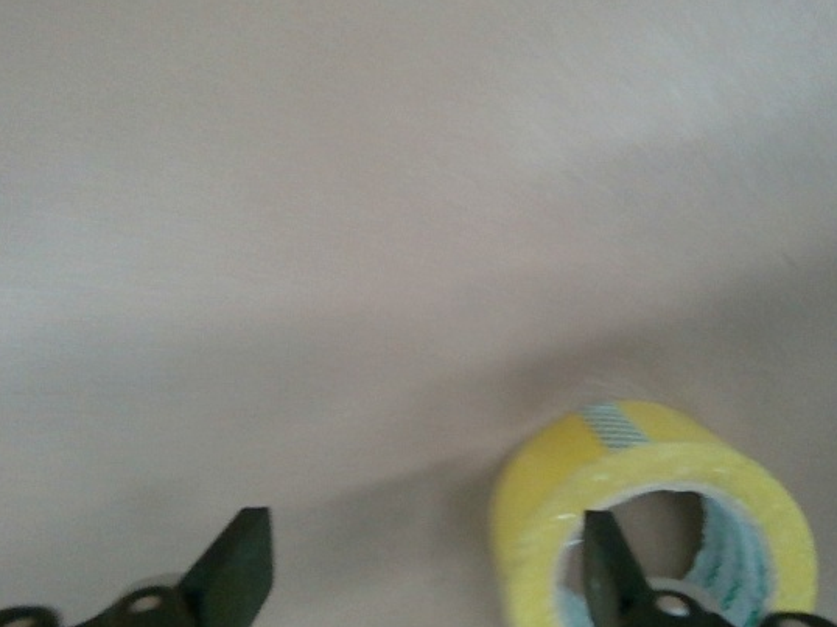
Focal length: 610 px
Query: What's the spacing between the jaw tips and the tape near 654,545? Answer in millimeters. Just the number.
Result: 125
